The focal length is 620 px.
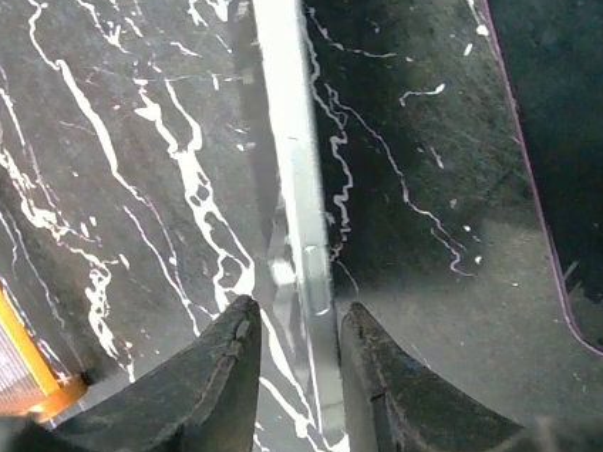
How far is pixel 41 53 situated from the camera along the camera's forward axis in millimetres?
252

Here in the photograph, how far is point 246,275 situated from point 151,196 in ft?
0.173

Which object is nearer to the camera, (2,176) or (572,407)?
(572,407)

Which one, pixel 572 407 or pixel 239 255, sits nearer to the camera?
pixel 572 407

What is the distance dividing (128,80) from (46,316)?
202 millimetres

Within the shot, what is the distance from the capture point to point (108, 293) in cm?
30.5

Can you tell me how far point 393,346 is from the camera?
0.363ft

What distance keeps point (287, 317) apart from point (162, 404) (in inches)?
5.59

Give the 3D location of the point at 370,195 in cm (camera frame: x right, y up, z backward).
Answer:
(2.0, 0.9, -17.7)

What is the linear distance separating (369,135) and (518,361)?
0.075m

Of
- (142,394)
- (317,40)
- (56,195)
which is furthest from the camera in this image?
(56,195)

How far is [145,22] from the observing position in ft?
0.676

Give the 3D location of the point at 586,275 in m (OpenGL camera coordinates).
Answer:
(0.065, -0.011, -0.139)

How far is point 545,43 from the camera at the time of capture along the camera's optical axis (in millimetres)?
123

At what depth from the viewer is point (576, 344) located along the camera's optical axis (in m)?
0.156

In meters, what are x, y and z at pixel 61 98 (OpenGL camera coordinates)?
(-0.100, 0.053, -0.258)

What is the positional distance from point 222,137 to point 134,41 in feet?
0.154

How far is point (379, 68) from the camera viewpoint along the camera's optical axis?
0.158 meters

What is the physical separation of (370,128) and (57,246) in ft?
0.696

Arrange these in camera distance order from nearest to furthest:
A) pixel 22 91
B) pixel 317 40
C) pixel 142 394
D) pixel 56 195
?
pixel 142 394
pixel 317 40
pixel 22 91
pixel 56 195

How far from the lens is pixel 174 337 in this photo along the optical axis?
0.930 ft

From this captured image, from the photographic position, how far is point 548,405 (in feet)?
0.556

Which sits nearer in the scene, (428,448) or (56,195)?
(428,448)
